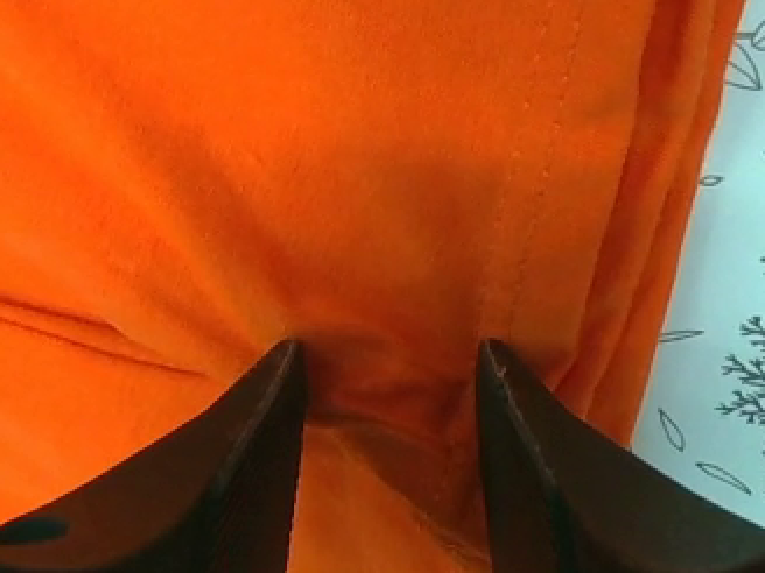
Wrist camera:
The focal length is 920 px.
* **TCP approach offset of the orange t-shirt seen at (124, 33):** 0.036 meters.
* **the orange t-shirt L/R of the gripper:** Left.
